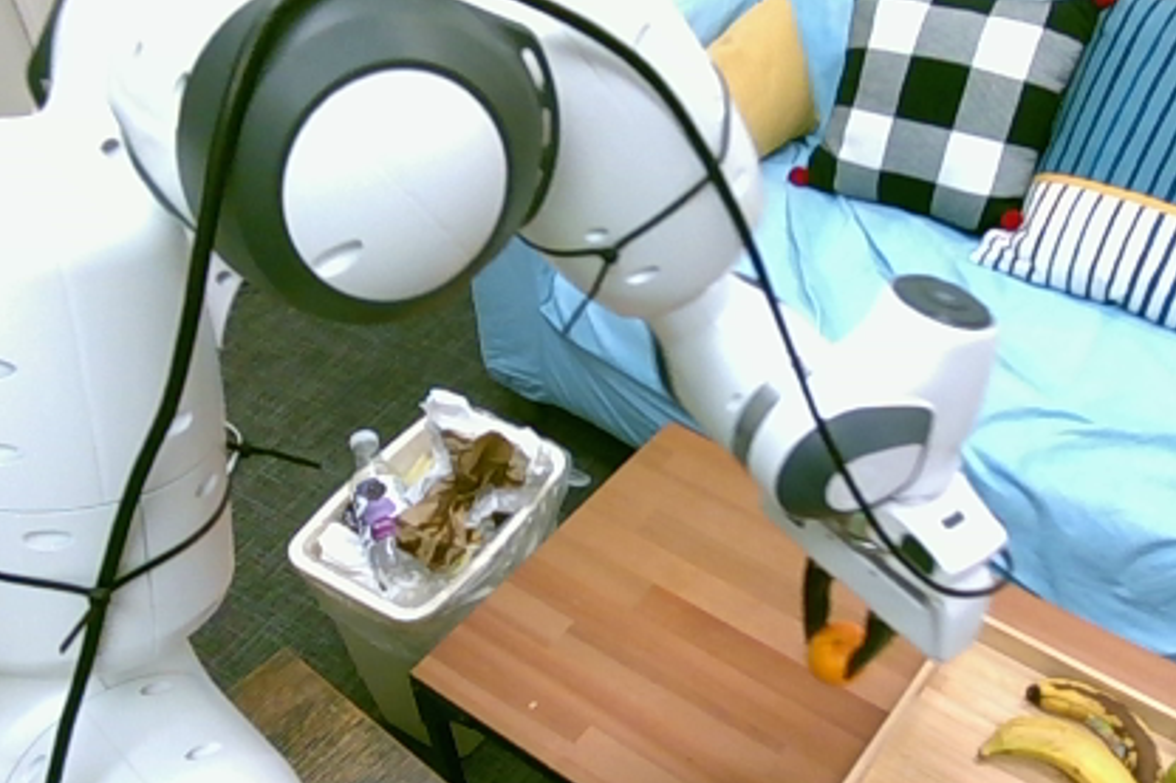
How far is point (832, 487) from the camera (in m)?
0.688
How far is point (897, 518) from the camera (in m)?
0.778
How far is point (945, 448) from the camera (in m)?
0.749
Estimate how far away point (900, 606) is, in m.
0.837
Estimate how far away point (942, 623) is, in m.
0.800
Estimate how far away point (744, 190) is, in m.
0.498
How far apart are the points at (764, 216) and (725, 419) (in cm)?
22.4
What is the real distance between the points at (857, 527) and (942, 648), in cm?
10.8
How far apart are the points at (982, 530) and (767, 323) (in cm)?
21.1
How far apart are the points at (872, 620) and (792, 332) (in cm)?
26.3
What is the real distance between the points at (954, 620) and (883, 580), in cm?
6.8
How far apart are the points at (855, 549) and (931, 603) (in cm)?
7.4
